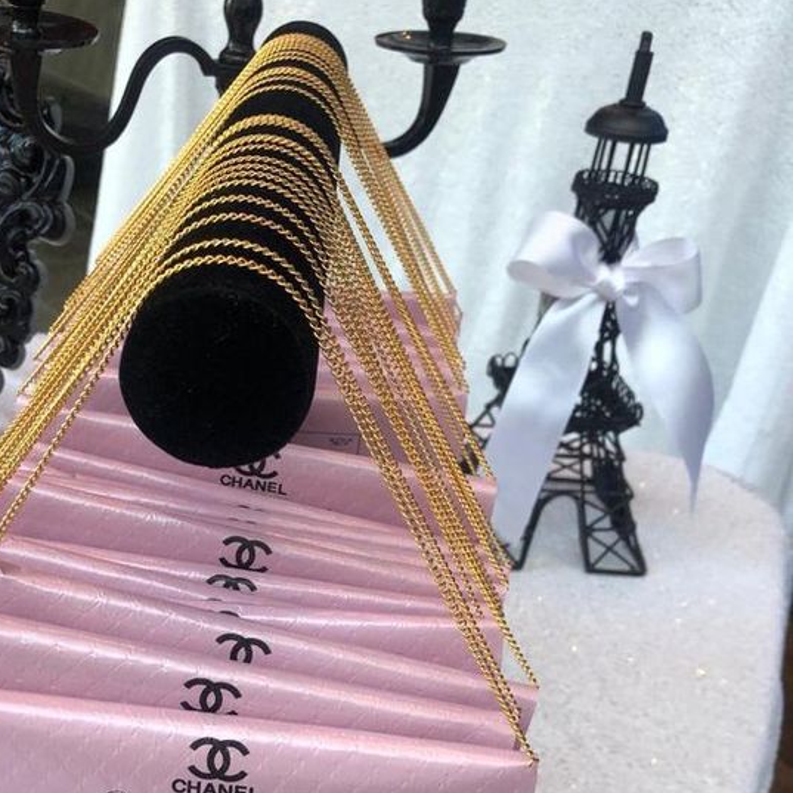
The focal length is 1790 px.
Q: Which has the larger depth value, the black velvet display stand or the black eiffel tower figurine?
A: Probably the black eiffel tower figurine.
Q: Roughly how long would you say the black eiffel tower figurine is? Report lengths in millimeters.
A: I'd say 266 mm.
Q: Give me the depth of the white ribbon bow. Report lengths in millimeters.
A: Roughly 849 mm.
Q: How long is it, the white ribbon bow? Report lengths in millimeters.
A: Somewhere around 161 mm.
